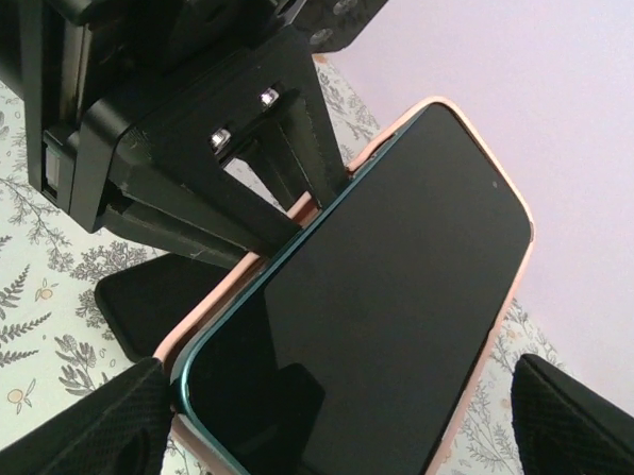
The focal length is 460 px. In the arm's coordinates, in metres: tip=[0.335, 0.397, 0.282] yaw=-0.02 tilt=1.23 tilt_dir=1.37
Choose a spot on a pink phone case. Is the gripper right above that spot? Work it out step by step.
Pink phone case: at (194, 443)
Where the gripper would land: (311, 413)
Offset right in the image ≈ -0.024 m
Offset up in the image ≈ -0.008 m
Image right, in the arm's axes = (cos(yaw), sin(yaw)) = (cos(-0.02), sin(-0.02)) = (1.000, -0.020)
Image up, in the arm's axes = (-sin(yaw), cos(yaw)) = (0.020, 1.000)
Move = offset right × image right + offset up × image up = -0.024 × (1.000, -0.020) + (-0.008) × (0.020, 1.000) = (-0.024, -0.008) m
New position = tip + move = (0.335, 0.397) + (-0.024, -0.008) = (0.311, 0.389) m
Length of the move = √((-0.024)² + (-0.008)²) = 0.025 m
Lined up (within 0.02 m)? 0.025 ≥ 0.02, so no
